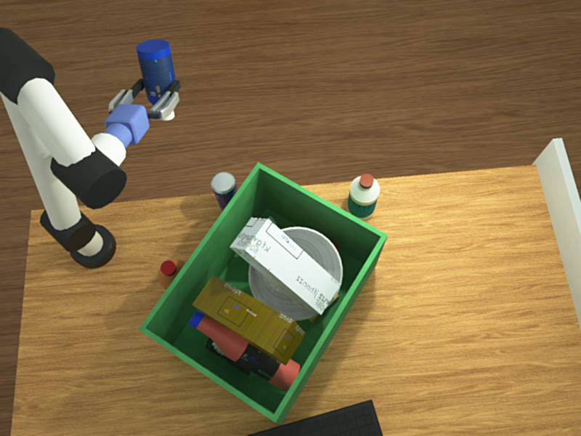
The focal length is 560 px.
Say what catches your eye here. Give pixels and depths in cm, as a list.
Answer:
- bottle (247,353): 105.9 cm
- box (285,264): 100.8 cm
- can (224,188): 120.8 cm

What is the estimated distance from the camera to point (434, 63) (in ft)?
7.18

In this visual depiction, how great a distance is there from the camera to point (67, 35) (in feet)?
7.54

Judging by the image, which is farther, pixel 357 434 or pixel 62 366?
pixel 62 366

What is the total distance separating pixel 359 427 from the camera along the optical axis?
3.730 feet

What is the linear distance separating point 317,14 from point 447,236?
1361mm

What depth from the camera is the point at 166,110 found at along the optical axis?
3.255ft

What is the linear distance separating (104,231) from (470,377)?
878 millimetres

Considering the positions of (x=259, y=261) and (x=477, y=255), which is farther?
(x=477, y=255)

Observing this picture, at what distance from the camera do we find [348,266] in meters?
1.27

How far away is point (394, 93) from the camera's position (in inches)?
84.50

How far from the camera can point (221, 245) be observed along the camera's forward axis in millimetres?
1168

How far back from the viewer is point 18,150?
6.932ft

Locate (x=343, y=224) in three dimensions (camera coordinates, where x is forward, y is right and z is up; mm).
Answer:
(1125, 108, -13)

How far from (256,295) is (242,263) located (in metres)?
0.20

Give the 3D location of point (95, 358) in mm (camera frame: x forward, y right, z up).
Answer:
(1219, -428, -309)

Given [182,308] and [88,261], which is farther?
[88,261]

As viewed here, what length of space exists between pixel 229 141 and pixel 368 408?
123.1 centimetres
